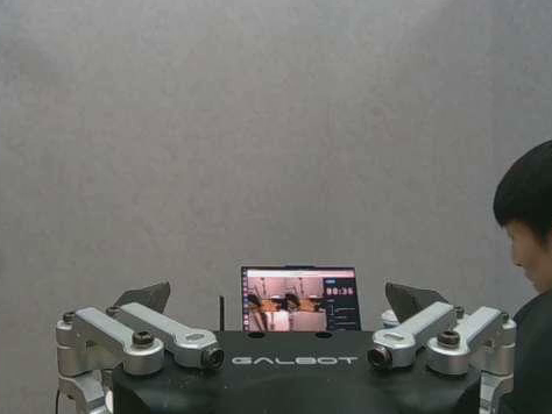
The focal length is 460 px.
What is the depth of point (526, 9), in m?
1.519
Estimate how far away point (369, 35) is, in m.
1.602
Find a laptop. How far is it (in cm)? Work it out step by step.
Pixel: (302, 297)
Edge pixels: (241, 298), (358, 298)
Span in pixels = 358 - 241 = 117 px
Physical span ~ 34.4 cm
Distance = focal length * physical span / span in pixels = 460 * 34.4 / 117 = 135.2 cm
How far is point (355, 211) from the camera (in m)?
1.531
